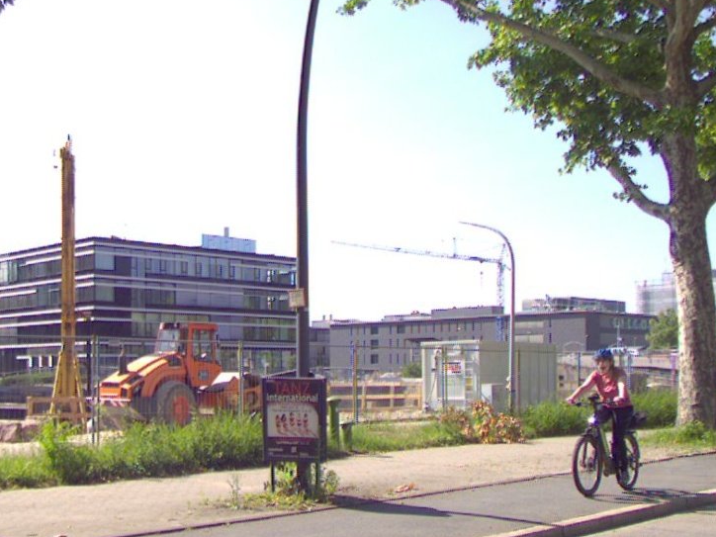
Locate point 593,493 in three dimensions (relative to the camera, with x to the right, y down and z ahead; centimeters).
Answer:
(273, 260, 1230)

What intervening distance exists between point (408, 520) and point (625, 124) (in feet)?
48.9

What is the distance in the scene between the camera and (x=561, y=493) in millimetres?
12085

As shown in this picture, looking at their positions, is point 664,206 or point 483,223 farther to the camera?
point 483,223

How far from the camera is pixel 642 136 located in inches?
967

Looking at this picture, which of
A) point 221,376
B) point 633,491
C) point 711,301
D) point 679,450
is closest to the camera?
point 633,491

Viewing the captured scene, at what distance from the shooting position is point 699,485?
45.2 ft

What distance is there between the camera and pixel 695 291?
2159 centimetres

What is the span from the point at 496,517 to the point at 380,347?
1134 cm

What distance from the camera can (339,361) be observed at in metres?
20.1

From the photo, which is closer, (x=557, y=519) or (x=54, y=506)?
(x=54, y=506)

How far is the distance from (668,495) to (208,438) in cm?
614

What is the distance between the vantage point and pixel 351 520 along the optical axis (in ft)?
31.2

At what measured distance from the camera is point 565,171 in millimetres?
23721

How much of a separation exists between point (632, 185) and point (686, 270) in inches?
96.2

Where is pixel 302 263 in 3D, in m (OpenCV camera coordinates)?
(-0.66, -0.06, 11.34)

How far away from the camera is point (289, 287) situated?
37.3ft

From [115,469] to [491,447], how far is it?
7760 millimetres

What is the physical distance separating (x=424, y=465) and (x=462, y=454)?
81.6 inches

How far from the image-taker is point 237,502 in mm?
10070

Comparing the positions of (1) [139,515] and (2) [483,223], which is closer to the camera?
(1) [139,515]

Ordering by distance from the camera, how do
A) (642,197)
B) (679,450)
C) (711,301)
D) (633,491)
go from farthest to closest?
(642,197), (711,301), (679,450), (633,491)

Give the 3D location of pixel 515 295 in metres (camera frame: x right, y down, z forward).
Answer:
(3.50, 0.64, 23.91)
